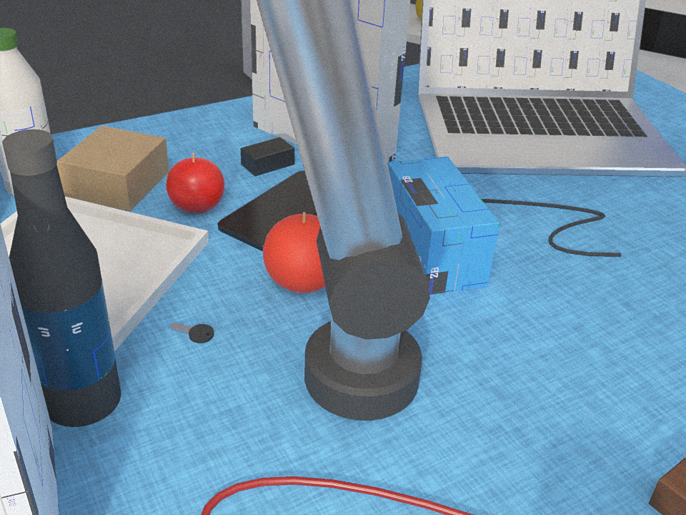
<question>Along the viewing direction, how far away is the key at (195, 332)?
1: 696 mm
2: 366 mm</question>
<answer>1: 696 mm</answer>
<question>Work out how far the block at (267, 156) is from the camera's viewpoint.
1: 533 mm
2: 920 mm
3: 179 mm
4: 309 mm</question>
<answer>2: 920 mm</answer>
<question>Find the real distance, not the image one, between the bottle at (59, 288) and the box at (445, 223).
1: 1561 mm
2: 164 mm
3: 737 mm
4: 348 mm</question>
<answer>4: 348 mm</answer>
